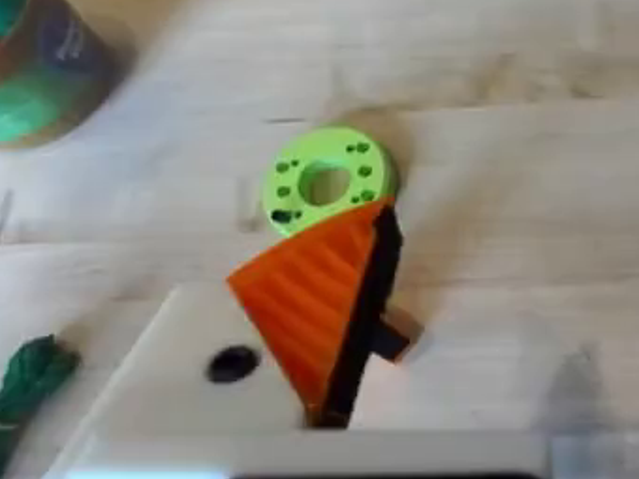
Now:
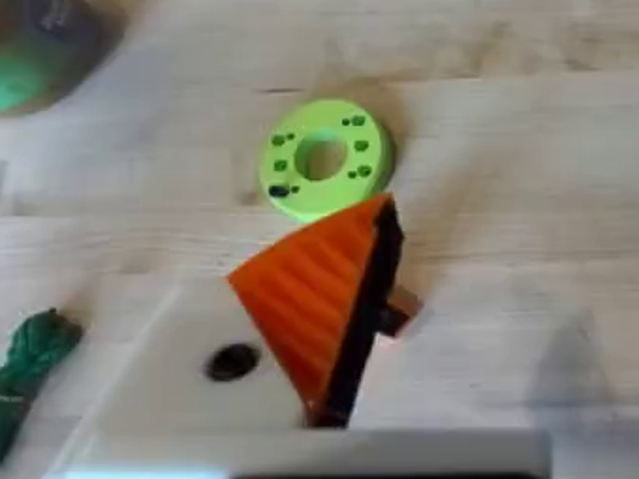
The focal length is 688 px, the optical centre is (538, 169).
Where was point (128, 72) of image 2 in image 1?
[139, 104]
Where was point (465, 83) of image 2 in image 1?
[469, 111]
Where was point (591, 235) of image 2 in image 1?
[595, 260]
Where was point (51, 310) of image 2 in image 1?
[49, 336]
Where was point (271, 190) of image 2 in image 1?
[274, 216]
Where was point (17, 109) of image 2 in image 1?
[26, 140]
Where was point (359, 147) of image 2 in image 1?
[363, 173]
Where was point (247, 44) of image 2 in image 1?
[256, 76]
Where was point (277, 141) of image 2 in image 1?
[281, 168]
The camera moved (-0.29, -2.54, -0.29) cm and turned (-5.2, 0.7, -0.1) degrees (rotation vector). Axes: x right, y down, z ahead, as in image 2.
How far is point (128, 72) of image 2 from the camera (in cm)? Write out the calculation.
Same point in image 1: (139, 104)
Lens distortion: small
With the camera's turn undone = (139, 104) rotated by (5.2, -0.7, 0.1) degrees = (123, 39)
Parallax in y = 39 - 72 = -33 px
Pixels from centre = 39 - 169 = -130 px
Depth = (focal length * move down - pixels from centre * move ahead) / parallax = (688 * (-2.54) - (-130) * (-0.29)) / (-33) = (-1747.52 - 37.7) / (-33) = -1785.22 / (-33) = 54.1 cm
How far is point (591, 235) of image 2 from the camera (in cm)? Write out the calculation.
Same point in image 1: (595, 260)
Lens distortion: small
With the camera's turn undone = (595, 260) rotated by (5.2, -0.7, 0.1) degrees = (586, 197)
Parallax in y = 197 - 235 = -38 px
Pixels from centre = 197 - 169 = 28 px
Depth = (focal length * move down - pixels from centre * move ahead) / parallax = (688 * (-2.54) - 28 * (-0.29)) / (-38) = (-1747.52 - (-8.12)) / (-38) = -1739.4 / (-38) = 45.8 cm
